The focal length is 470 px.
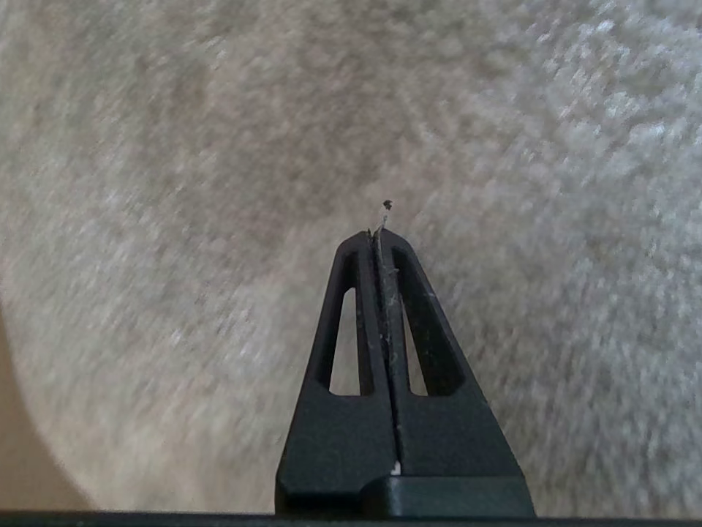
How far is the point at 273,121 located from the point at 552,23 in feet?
0.27

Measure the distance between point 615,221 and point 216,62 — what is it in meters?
0.13

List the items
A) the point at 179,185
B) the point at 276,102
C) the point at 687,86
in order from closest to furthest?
the point at 687,86 → the point at 276,102 → the point at 179,185

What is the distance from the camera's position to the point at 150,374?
0.20 metres

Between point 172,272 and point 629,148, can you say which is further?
point 172,272

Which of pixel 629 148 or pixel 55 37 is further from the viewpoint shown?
pixel 55 37

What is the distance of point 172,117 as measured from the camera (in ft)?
0.57

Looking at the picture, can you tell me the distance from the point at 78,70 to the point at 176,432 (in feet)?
0.52

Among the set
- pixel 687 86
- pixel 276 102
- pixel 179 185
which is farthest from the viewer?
pixel 179 185

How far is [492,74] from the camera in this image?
0.388 feet

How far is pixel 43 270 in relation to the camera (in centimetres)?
23.3

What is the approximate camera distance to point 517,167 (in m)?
0.12

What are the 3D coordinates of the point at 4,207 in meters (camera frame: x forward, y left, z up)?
(0.243, 0.185, 0.030)

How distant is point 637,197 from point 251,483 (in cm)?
15.5

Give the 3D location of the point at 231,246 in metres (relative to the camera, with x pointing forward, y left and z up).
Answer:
(0.169, 0.043, 0.006)

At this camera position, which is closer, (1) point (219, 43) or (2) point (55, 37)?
(1) point (219, 43)

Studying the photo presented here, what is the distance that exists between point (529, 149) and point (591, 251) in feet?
0.09

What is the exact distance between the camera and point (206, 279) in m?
0.18

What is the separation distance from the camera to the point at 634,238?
10.8 cm

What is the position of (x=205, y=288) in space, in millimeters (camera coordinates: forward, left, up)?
(178, 56, -9)

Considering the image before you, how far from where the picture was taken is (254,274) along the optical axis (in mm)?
165

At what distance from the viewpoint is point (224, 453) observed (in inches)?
7.11
